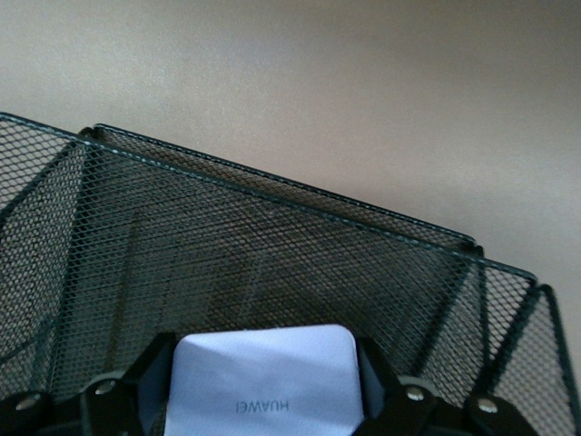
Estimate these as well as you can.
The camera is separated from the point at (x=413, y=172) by 211 millimeters.
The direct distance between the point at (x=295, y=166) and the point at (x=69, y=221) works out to 142 millimeters.
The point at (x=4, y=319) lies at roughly 183 millimeters from the camera.
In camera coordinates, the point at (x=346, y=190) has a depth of 215 millimeters.
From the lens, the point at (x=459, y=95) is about 202 millimeters away.
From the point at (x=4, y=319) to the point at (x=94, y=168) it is 93 millimeters.
